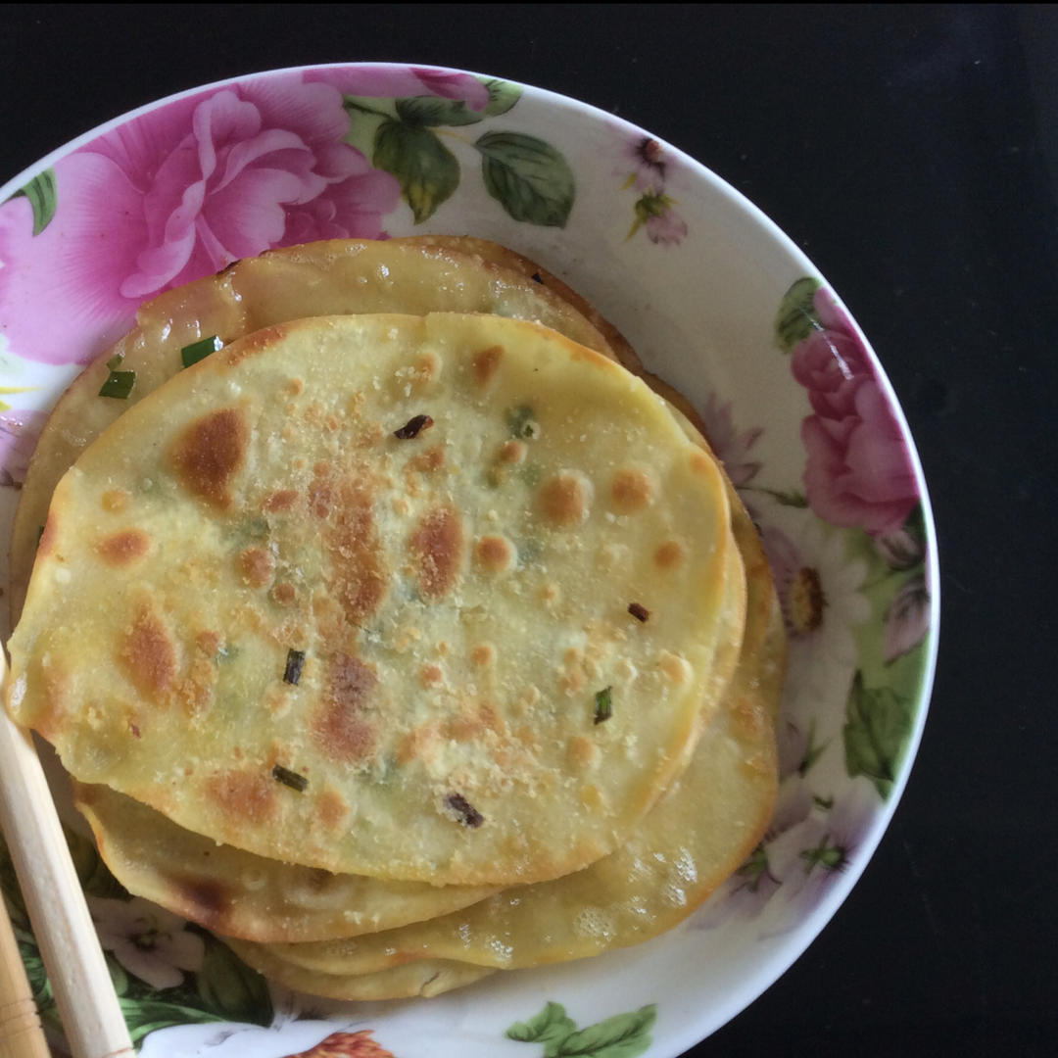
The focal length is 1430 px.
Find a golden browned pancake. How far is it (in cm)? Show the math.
Pixel: (385, 600)
Opposite edges: (25, 610), (740, 590)
Size in pixels = √((740 − 25)² + (610 − 590)²) = 715 px
Actual size ≈ 13.2 cm
Distance = focal length × actual size ÷ size in pixels = 1430 × 13.2 ÷ 715 = 26.4 cm
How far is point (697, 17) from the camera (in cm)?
34.9
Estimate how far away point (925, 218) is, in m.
0.337
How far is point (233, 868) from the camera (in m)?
0.262
